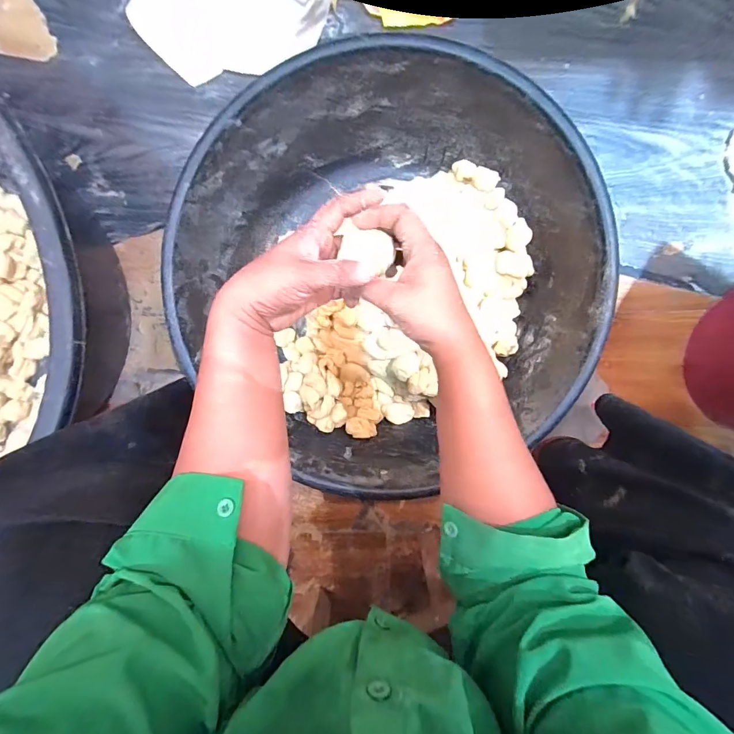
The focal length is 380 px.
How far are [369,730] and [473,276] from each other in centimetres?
51.8

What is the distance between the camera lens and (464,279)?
0.56 metres

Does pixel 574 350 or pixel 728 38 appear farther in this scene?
pixel 728 38

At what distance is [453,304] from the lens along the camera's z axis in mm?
302

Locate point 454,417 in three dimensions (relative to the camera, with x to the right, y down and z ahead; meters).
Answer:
(0.072, 0.042, 0.312)

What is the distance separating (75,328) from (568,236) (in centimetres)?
59.5

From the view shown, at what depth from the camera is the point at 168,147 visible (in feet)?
2.02

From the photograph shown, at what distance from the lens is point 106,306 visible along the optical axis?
2.017 feet

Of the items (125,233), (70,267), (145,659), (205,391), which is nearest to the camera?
(145,659)

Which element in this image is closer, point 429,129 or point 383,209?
point 383,209

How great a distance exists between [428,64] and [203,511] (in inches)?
21.03

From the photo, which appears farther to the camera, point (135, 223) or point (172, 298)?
point (135, 223)

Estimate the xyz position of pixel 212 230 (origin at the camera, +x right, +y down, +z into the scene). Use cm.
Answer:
(-21.4, -19.0, 52.5)

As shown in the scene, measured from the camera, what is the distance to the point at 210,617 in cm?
22.7

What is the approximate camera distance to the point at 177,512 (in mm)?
262

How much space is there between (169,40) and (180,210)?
0.35 m

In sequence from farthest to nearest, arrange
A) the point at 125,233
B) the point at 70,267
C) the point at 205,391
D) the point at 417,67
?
the point at 125,233, the point at 417,67, the point at 70,267, the point at 205,391

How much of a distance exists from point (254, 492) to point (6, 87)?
2.511 ft

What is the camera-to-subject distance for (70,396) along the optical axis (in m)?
0.40

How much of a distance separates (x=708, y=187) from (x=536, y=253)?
0.31 meters

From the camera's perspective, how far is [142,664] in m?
0.19

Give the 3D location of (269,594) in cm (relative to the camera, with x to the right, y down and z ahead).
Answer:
(-6.7, 15.6, 26.0)

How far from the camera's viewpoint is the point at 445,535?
0.29 meters
